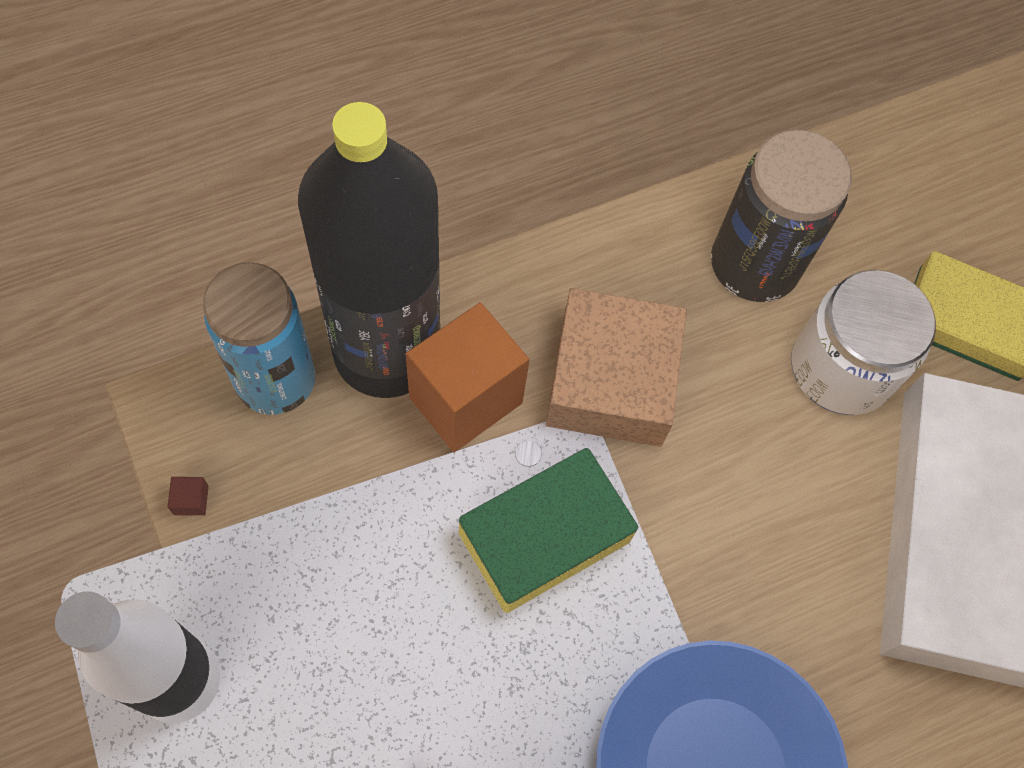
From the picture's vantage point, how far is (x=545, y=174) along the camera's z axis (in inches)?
69.94

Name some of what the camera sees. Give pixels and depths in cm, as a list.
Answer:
- bottle [139,656]: 66.7 cm
- box [617,367]: 88.2 cm

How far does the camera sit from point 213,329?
0.79 metres

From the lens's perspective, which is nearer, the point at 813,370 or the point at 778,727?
the point at 778,727

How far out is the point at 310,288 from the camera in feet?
5.52

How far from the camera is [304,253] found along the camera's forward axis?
170.3cm

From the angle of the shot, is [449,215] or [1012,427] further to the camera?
[449,215]

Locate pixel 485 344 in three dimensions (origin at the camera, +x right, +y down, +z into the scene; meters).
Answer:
(-0.019, -0.029, 0.840)

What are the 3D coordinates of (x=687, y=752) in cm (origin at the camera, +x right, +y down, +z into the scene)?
(12.6, 26.4, 82.2)

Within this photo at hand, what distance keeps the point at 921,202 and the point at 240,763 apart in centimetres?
73.2

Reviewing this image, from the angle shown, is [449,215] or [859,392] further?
[449,215]

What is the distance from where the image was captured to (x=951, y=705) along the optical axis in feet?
2.79

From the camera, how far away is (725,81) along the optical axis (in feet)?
6.11

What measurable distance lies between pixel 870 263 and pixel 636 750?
46.1 cm

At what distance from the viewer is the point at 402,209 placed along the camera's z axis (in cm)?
69.5

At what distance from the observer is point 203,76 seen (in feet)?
5.95

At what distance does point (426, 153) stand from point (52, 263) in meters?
0.58

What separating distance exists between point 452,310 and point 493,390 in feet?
0.45
